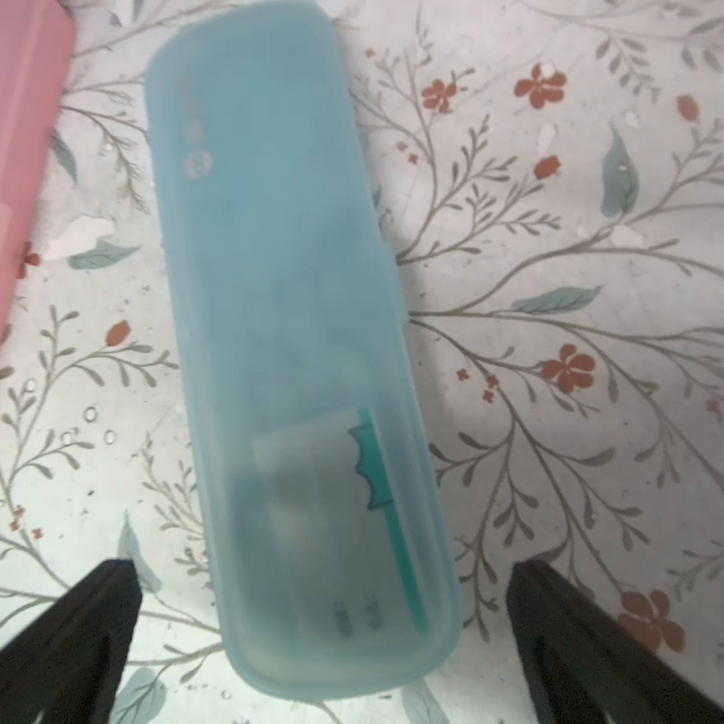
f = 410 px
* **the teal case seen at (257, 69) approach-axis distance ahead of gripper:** 13.7 cm.
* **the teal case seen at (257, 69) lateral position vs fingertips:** Left by 2.9 cm.
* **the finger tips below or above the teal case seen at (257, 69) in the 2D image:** Below.
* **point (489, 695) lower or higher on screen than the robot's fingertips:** Lower.
